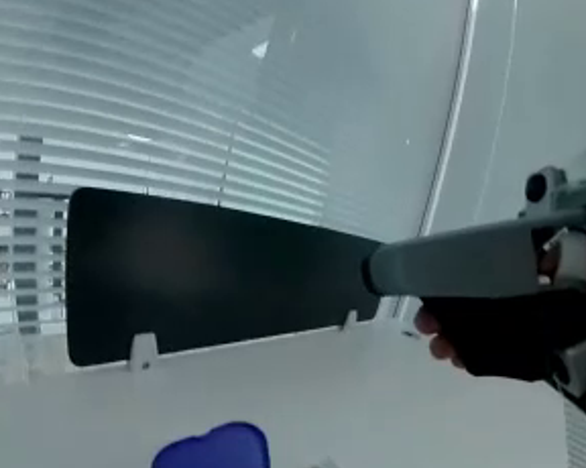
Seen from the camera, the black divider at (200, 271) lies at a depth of 18 inches.
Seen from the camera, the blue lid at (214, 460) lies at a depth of 8 inches.
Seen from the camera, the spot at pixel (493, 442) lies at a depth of 14 inches.
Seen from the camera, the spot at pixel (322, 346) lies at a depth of 24 inches.
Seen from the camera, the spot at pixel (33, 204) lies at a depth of 12 inches.
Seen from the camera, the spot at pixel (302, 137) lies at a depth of 23 inches.
